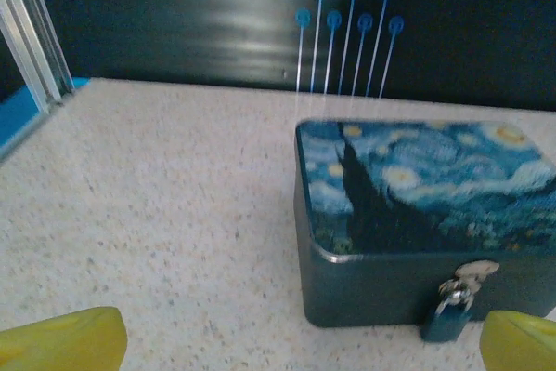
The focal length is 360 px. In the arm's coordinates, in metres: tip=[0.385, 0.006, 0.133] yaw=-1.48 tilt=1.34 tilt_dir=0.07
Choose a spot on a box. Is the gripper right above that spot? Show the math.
Box: at (403, 203)
Spot straight below the gripper: below the picture
Offset right in the picture: about 0.062 m
Offset up in the picture: about 0.107 m
Picture right, in the arm's axes = (cos(yaw), sin(yaw)) = (cos(-1.48), sin(-1.48)) = (0.091, -0.996)
Picture up, in the arm's axes = (-sin(yaw), cos(yaw)) = (0.996, 0.091)
Move = offset right * picture right + offset up * picture up = 0.062 * (0.091, -0.996) + 0.107 * (0.996, 0.091) = (0.112, -0.052) m
Goal = tip + move = (0.385, 0.006) + (0.112, -0.052) = (0.497, -0.046) m
Distance to move = sqrt(0.112^2 + (-0.052)^2) = 0.123 m
Lined up (within 0.02 m)? 0.123 >= 0.02, so no
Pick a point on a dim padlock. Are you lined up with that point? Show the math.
Dim padlock: at (444, 324)
Spot straight below the gripper: below the picture
Offset right in the picture: about 0.092 m
Offset up in the picture: about 0.065 m
Picture right, in the arm's axes = (cos(yaw), sin(yaw)) = (cos(-1.48), sin(-1.48)) = (0.091, -0.996)
Picture up, in the arm's axes = (-sin(yaw), cos(yaw)) = (0.996, 0.091)
Move = offset right * picture right + offset up * picture up = 0.092 * (0.091, -0.996) + 0.065 * (0.996, 0.091) = (0.073, -0.086) m
Goal = tip + move = (0.385, 0.006) + (0.073, -0.086) = (0.458, -0.080) m
Distance to move = sqrt(0.073^2 + (-0.086)^2) = 0.113 m
Lined up (within 0.02 m)? 0.113 >= 0.02, so no
